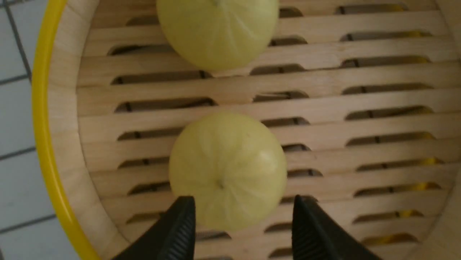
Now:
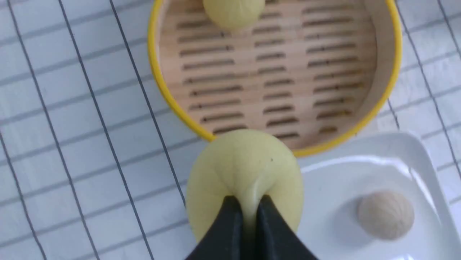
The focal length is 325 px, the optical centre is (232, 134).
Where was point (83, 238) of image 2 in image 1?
out of view
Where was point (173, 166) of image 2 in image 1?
out of view
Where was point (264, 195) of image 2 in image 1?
on the gripper
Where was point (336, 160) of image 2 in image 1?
out of view
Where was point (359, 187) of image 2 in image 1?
out of view
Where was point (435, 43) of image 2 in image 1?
out of view
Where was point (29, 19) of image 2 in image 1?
out of view
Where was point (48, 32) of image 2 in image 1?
out of view
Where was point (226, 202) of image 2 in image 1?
on the gripper
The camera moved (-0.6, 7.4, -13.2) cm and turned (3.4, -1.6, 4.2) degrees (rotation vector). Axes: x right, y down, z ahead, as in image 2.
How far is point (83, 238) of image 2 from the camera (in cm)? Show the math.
In image 1: out of view, so can't triangulate
Depth ≈ 31.7 cm
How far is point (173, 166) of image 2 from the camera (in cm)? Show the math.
In image 1: out of view, so can't triangulate
Depth ≈ 32.5 cm
